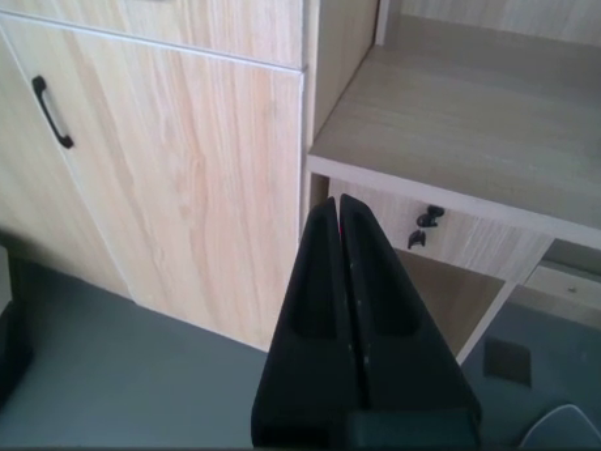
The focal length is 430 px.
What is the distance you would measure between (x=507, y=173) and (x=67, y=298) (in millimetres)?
1036

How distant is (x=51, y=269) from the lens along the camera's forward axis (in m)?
1.122

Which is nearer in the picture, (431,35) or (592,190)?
(592,190)

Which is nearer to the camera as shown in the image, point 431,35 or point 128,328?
point 431,35

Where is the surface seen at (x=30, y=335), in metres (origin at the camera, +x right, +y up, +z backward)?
(-0.649, -0.264, -1.014)

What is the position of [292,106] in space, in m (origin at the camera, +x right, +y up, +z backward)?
(-0.011, 0.140, -0.508)

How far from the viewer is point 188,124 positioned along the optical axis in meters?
0.577

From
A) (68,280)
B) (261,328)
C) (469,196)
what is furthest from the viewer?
(68,280)

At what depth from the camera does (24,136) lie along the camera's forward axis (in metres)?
0.712

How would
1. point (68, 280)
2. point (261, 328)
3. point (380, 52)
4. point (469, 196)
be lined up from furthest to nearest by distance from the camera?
point (68, 280) → point (261, 328) → point (380, 52) → point (469, 196)

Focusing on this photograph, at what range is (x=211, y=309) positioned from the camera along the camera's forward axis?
90.8 cm

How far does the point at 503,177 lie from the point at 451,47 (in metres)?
0.291

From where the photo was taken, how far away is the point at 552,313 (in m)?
1.133

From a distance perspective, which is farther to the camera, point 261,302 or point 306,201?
point 261,302

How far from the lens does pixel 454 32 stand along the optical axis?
0.737m

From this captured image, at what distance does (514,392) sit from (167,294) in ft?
2.738

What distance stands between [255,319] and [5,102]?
0.576 m

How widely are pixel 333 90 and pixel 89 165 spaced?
0.424 metres

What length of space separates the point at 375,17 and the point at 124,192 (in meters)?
0.501

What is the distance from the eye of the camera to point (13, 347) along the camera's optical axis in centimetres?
91.1

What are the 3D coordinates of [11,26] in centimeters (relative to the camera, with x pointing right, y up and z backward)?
(-38.4, 26.3, -56.1)

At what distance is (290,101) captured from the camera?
503 mm

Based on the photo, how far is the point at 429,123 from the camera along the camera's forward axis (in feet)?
1.926
